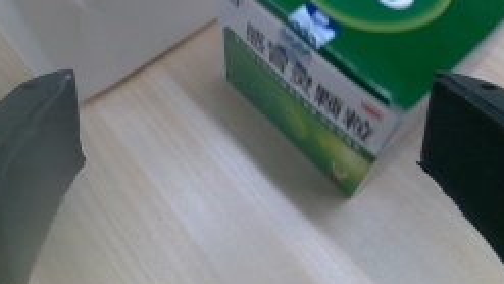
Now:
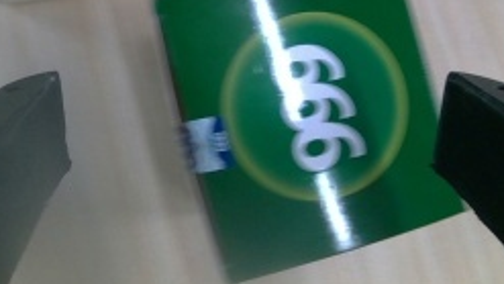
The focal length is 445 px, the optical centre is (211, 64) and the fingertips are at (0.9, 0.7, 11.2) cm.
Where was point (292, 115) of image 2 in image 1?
out of view
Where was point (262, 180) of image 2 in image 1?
[366, 28]
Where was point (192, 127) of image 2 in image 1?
[294, 19]
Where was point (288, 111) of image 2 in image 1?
out of view
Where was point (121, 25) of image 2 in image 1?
[183, 84]
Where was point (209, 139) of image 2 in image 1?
[311, 19]
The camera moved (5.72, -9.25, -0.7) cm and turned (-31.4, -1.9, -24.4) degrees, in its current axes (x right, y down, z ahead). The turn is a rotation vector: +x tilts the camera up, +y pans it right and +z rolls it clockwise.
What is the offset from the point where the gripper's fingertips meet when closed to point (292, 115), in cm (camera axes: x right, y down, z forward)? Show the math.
Match in image 1: out of view, so can't triangulate
Estimated depth ≈ 12.8 cm
Right of the camera = (x − centre x) × depth ÷ focal length = (292 − 211) × 12.8 ÷ 445 = 2.3 cm
Down from the camera = (y − centre y) × depth ÷ focal length = (115 − 64) × 12.8 ÷ 445 = 1.5 cm
From the fingertips = (right, down, depth) − fingertips = (2.3, 1.5, 12.8) − (0.9, 0.7, 11.2) = (1.4, 0.8, 1.6) cm
Between the fingers? maybe
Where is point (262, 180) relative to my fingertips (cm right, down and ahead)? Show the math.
Match in image 1: (366, 28)
Lens distortion: small
With the camera's turn undone = (366, 28) rotated by (31.4, 1.9, 24.4) degrees = (471, -158)
Disparity in y = -158 − 180 = -338 px
Pixels from centre = -158 − 64 = -222 px
Depth = (focal length × move down − pixels from centre × move ahead) ÷ disparity = (445 × (-9.25) − (-222) × (-0.7)) ÷ (-338) = (-4116.25 − 155.4) ÷ (-338) = -4271.65 ÷ (-338) = 12.6 cm
Right of the camera = (x − centre x) × depth ÷ focal length = (262 − 211) × 12.6 ÷ 445 = 1.4 cm
Down from the camera = (y − centre y) × depth ÷ focal length = (180 − 64) × 12.6 ÷ 445 = 3.3 cm
From the fingertips = (right, down, depth) − fingertips = (1.4, 3.3, 12.6) − (0.9, 0.7, 11.2) = (0.5, 2.6, 1.4) cm
Between the fingers? no
